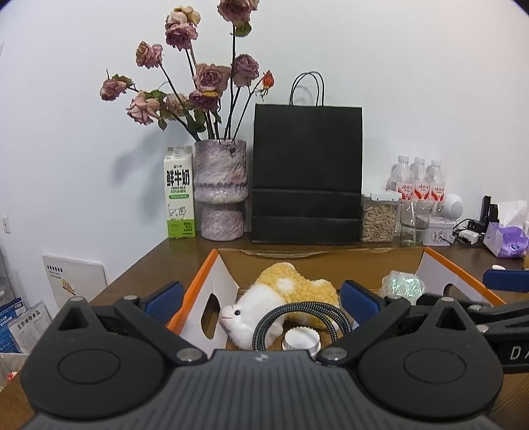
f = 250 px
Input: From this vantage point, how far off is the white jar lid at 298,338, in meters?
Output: 0.233 meters
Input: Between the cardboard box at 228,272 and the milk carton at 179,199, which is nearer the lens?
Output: The cardboard box
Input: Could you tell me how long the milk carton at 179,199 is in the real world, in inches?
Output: 9.1 inches
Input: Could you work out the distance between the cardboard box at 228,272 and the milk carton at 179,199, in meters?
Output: 0.322 meters
